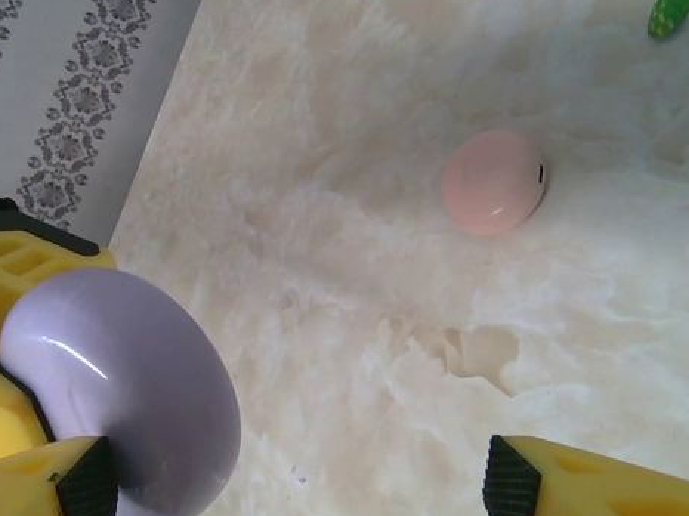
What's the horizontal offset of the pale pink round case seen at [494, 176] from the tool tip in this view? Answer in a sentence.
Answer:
The off-center distance of the pale pink round case seen at [494, 176] from the gripper centerline is 8.6 cm right.
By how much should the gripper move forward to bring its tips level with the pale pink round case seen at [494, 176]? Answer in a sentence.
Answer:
The axial distance from the jaws to the pale pink round case seen at [494, 176] is 17.5 cm.
